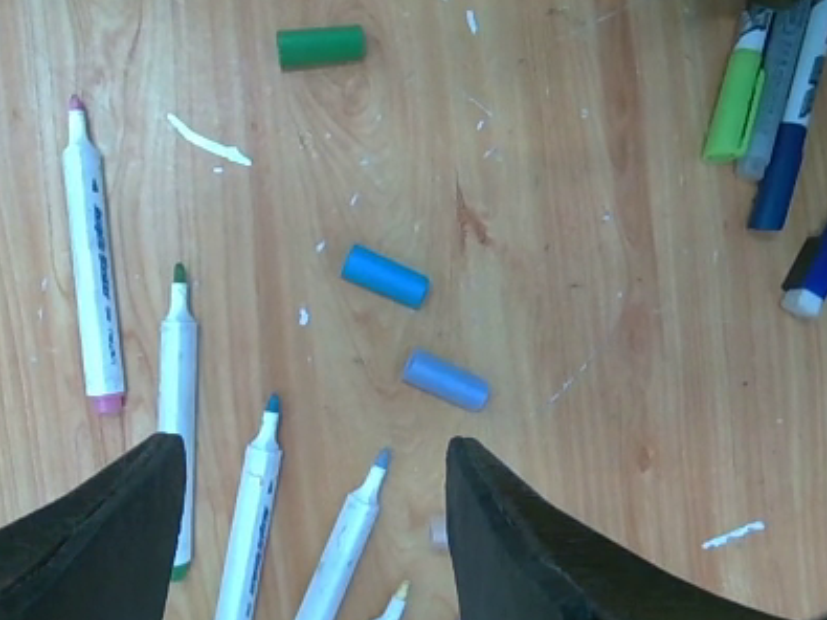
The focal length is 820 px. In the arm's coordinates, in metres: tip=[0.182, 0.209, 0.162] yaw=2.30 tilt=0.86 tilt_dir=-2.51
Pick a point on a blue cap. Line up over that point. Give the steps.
Blue cap: at (375, 273)
Spot straight below the gripper: (283, 399)
Gap right in the image: about 0.031 m
Gap up in the image: about 0.046 m
Image right, in the arm's axes = (cos(yaw), sin(yaw)) = (cos(2.30), sin(2.30)) = (-0.666, 0.746)
Image up, in the arm's axes = (-sin(yaw), cos(yaw)) = (-0.746, -0.666)
Move = gap right * image right + gap up * image up = 0.031 * (-0.666, 0.746) + 0.046 * (-0.746, -0.666) = (-0.055, -0.008) m
New position = tip + move = (0.182, 0.209) + (-0.055, -0.008) = (0.127, 0.201) m
Length of the move = sqrt((-0.055)^2 + (-0.008)^2) = 0.056 m
Lined up to begin with (within 0.02 m)? 0.056 >= 0.02, so no
